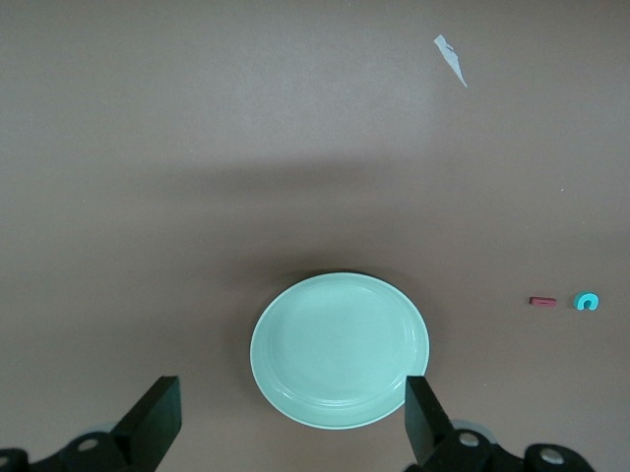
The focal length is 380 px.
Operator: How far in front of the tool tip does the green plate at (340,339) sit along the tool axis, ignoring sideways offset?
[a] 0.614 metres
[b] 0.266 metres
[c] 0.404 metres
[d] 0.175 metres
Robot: [b]
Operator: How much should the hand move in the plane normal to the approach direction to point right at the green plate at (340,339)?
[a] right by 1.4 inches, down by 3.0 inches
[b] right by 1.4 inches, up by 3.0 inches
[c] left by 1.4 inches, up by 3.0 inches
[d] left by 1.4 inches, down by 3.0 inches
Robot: [a]
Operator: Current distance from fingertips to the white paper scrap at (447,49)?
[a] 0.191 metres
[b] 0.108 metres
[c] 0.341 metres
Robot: [c]
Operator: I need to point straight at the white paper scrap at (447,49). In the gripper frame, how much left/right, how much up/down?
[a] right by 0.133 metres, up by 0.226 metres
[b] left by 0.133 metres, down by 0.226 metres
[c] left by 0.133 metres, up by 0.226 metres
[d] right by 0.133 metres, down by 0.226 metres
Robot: [a]
